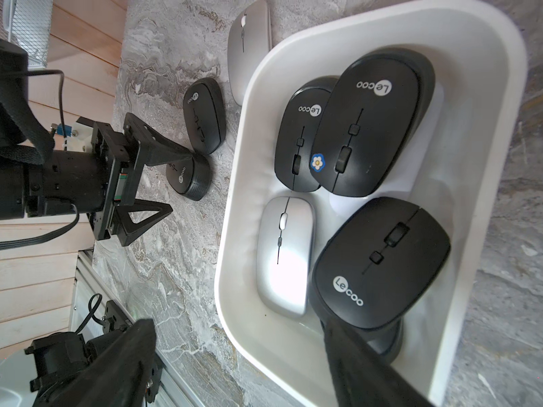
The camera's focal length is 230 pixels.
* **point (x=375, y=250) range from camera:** 6.2 inches.
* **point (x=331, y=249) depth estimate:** 6.7 inches.
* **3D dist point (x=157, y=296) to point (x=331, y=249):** 12.7 inches.
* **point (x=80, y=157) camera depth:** 6.9 inches.
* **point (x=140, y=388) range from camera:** 3.1 inches.
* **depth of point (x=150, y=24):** 15.7 inches.
